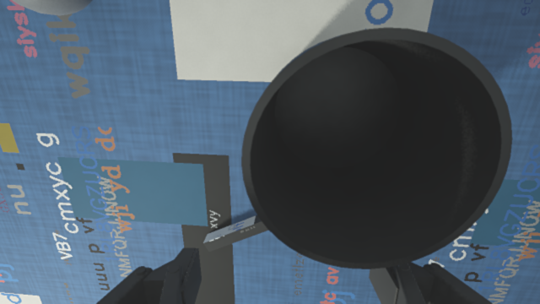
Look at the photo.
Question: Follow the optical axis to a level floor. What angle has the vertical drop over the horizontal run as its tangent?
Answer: 68°

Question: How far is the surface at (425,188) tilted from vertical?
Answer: 2°

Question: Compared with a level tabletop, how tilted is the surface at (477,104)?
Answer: 89°

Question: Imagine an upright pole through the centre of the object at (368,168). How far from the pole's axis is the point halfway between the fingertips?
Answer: 7.6 cm

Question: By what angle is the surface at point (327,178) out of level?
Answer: 87°

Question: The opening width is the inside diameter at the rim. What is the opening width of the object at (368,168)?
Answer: 8.2 cm

